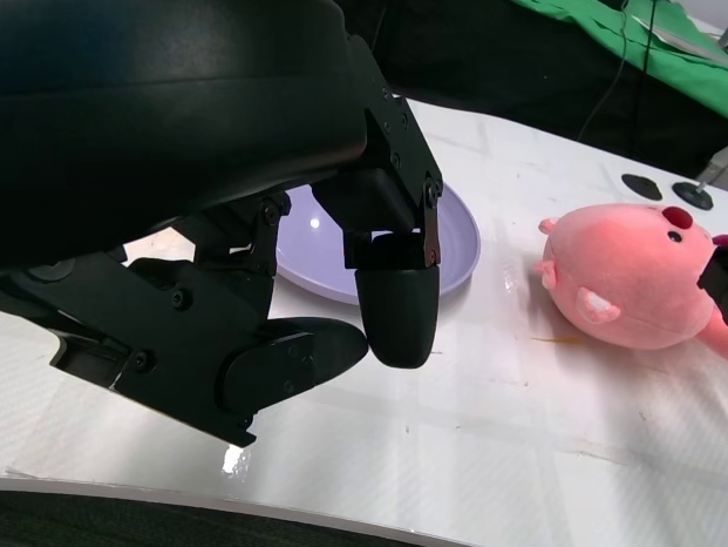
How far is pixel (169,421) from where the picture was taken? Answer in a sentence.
As far as I can tell, pixel (169,421) is 23.0 cm from the camera.
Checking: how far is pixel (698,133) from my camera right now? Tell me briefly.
The depth of pixel (698,133) is 86.8 cm.
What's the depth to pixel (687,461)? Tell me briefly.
The distance from the camera to pixel (687,461) is 30.1 cm.
